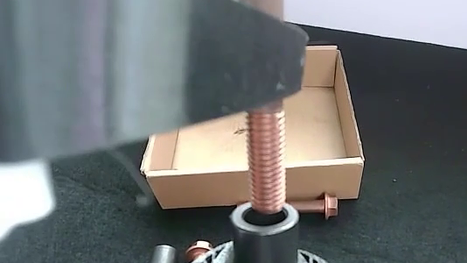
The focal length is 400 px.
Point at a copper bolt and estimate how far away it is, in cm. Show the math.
Location: (193, 250)
Edge pixels: (185, 257), (208, 242)
Size in the image = √((208 − 185)² + (257 − 242)²) = 27 px
Real size ≈ 1.9 cm
Depth = focal length × real size ÷ size in the image = 400 × 1.9 ÷ 27 = 28.1 cm
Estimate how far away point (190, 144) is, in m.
0.35
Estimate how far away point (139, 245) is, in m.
0.29
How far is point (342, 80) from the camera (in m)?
0.35
